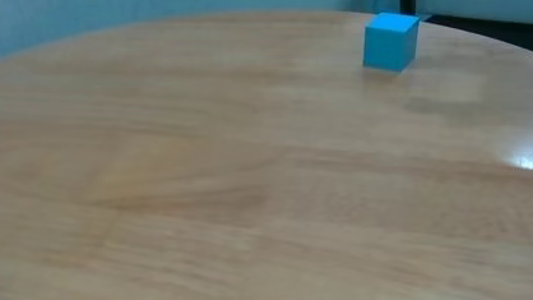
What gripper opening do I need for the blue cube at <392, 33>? 1.5 inches
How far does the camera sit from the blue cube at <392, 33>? 13.7 inches
